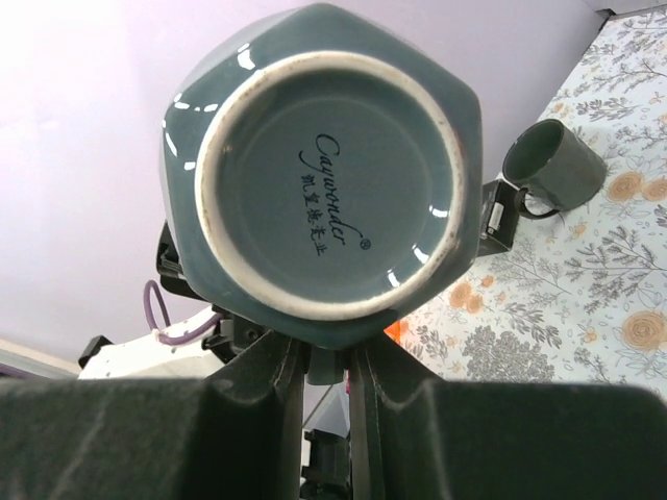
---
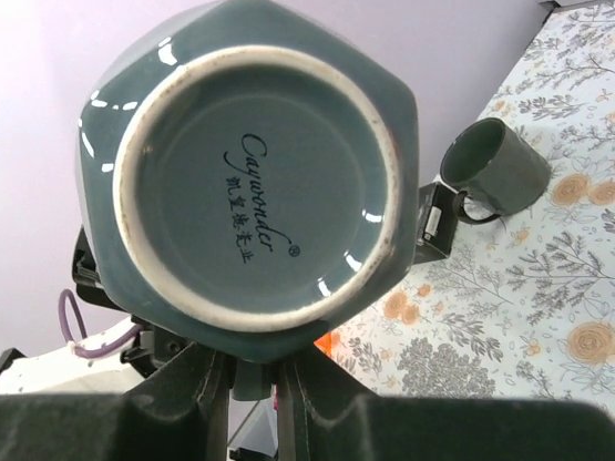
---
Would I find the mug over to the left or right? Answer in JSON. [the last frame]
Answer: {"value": "right"}
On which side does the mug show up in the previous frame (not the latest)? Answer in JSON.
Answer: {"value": "right"}
